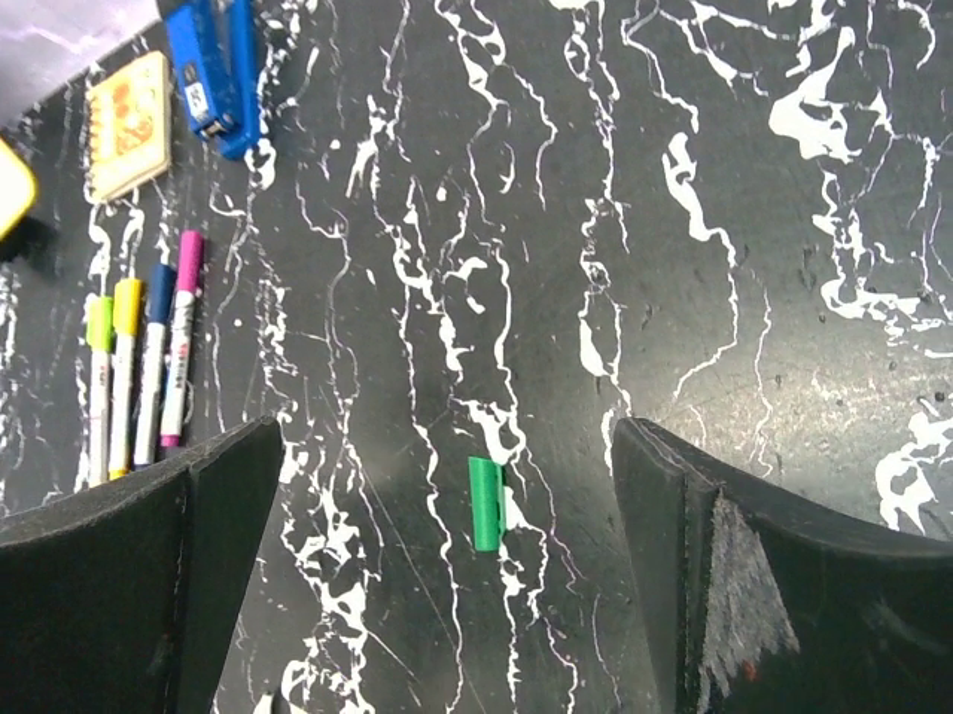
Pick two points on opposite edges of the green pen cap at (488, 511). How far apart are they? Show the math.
Actual size ≈ 4.0 cm
Edges: (485, 459), (491, 551)
Size in pixels = √((491 − 485)² + (551 − 459)²) = 92 px
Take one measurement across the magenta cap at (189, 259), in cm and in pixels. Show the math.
Actual size ≈ 4.0 cm
Edges: (187, 290), (192, 231)
Size in pixels = √((192 − 187)² + (290 − 231)²) = 59 px
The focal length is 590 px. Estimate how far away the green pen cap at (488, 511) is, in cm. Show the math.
Distance from the camera = focal length × actual size ÷ size in pixels = 590 × 4.0 ÷ 92 = 25.7 cm
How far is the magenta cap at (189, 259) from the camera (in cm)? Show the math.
Distance from the camera = focal length × actual size ÷ size in pixels = 590 × 4.0 ÷ 59 = 40.0 cm
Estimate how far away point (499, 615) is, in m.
0.259
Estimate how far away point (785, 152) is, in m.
0.240
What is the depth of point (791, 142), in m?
0.240
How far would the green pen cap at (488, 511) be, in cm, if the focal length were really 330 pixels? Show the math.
Distance from the camera = focal length × actual size ÷ size in pixels = 330 × 4.0 ÷ 92 = 14.3 cm
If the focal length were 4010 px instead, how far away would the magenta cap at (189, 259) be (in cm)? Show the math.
Distance from the camera = focal length × actual size ÷ size in pixels = 4010 × 4.0 ÷ 59 = 271.9 cm
